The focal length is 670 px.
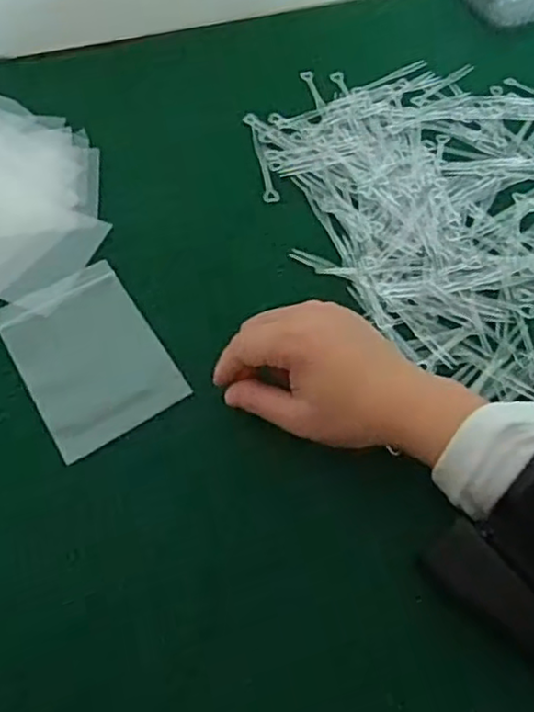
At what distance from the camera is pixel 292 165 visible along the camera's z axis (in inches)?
20.13

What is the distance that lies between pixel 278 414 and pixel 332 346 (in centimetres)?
4.9

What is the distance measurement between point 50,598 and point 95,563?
0.027 m

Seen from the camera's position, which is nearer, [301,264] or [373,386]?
[373,386]

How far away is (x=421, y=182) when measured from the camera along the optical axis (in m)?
0.494

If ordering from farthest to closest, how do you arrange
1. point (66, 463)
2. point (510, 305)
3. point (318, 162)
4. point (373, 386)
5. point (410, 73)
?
point (410, 73), point (318, 162), point (510, 305), point (66, 463), point (373, 386)

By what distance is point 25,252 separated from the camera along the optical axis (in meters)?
0.474

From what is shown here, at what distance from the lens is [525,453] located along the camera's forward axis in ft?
1.101

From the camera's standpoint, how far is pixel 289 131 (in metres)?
0.532

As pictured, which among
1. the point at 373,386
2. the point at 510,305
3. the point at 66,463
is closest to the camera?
the point at 373,386

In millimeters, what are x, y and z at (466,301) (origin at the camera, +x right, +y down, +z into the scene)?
(136, -37, 443)

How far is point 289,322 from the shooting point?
1.203ft

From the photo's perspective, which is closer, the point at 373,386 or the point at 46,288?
the point at 373,386

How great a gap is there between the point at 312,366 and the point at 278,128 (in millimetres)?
262

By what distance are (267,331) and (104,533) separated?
0.142m

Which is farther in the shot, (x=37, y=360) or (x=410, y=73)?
(x=410, y=73)

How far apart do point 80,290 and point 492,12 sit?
1.535 feet

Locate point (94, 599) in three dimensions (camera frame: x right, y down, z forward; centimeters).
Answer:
(-9.0, 12.5, 38.8)

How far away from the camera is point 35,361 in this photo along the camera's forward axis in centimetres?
43.2

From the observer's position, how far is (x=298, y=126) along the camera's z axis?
533mm

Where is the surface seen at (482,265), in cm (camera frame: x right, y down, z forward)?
(15.4, -6.5, 45.9)

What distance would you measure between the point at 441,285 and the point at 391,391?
128 mm

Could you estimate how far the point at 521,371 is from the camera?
0.426 metres
